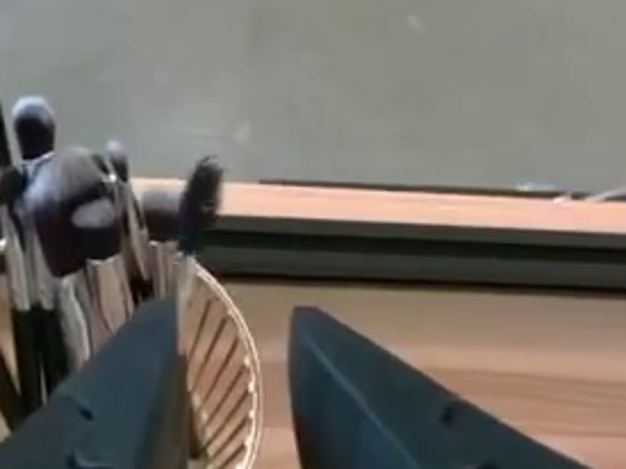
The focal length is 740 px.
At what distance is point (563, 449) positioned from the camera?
282 millimetres

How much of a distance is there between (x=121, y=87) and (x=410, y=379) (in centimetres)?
124.9

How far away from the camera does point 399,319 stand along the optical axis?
0.29 metres

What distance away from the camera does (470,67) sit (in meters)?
1.44

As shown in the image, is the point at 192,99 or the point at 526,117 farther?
the point at 526,117

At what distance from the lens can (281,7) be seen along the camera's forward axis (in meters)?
1.40

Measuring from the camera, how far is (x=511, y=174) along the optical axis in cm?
136.4

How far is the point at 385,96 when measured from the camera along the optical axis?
53.91 inches

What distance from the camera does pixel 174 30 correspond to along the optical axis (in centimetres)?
132.4

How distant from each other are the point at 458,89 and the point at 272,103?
35.2cm

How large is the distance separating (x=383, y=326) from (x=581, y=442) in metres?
0.08

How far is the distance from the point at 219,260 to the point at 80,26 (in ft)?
3.79

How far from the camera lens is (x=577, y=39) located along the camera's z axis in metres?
1.53

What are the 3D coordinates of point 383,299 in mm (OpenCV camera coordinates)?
(25, 24, 289)

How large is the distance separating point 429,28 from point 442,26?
2.9cm

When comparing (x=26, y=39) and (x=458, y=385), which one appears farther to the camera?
(x=26, y=39)

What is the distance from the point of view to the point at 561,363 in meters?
0.30

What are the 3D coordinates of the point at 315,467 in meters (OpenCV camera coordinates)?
(0.000, 0.028, 0.091)

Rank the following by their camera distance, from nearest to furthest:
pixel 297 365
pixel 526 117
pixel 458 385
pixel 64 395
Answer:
pixel 64 395, pixel 297 365, pixel 458 385, pixel 526 117

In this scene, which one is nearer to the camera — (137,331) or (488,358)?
(137,331)

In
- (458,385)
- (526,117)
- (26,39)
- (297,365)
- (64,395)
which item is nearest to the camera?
(64,395)

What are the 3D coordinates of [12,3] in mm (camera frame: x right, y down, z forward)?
(-552, -427, 1272)

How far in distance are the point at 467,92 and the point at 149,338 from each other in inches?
54.60
